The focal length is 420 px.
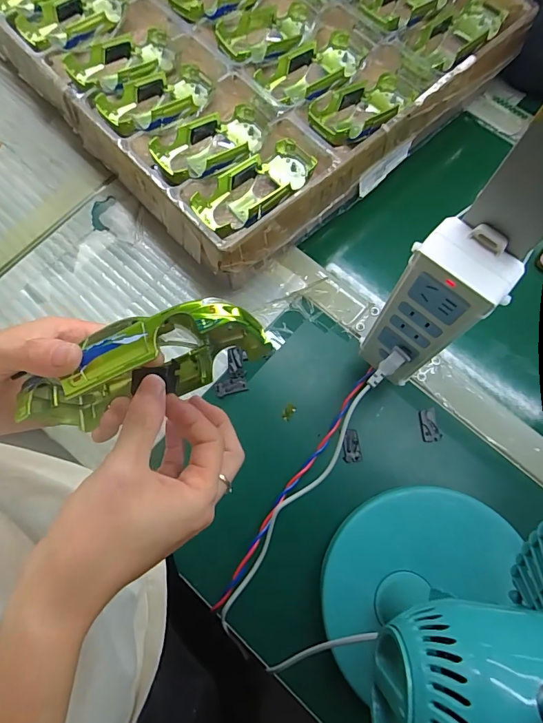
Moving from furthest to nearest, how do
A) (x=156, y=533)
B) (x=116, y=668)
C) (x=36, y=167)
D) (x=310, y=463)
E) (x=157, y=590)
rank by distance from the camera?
(x=36, y=167) → (x=310, y=463) → (x=157, y=590) → (x=116, y=668) → (x=156, y=533)

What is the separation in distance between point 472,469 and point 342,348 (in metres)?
0.178

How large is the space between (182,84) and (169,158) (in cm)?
12.3

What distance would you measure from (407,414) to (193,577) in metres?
0.269

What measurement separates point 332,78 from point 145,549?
50.0 centimetres

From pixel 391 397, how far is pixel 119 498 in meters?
0.325

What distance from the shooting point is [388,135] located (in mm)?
427

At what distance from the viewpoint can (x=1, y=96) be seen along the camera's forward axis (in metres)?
0.568

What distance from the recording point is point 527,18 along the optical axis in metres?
0.459

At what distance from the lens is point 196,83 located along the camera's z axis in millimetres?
490

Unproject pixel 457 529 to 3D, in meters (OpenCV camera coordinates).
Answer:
(0.169, 0.152, 0.378)

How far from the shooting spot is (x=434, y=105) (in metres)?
0.444

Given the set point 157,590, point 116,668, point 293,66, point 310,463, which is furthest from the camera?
point 293,66

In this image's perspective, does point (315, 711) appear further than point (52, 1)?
No

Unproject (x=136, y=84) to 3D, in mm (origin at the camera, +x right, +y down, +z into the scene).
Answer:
(-148, -305, 459)

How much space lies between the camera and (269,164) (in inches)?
17.49

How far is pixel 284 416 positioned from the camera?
43.9 cm

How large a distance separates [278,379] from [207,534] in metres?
0.172

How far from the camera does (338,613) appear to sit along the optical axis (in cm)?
36.6

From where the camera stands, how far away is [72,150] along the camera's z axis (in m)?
0.540

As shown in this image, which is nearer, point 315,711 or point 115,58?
point 315,711

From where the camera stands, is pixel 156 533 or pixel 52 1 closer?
pixel 156 533

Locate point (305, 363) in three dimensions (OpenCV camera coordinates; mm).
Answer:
(37, 3, 456)
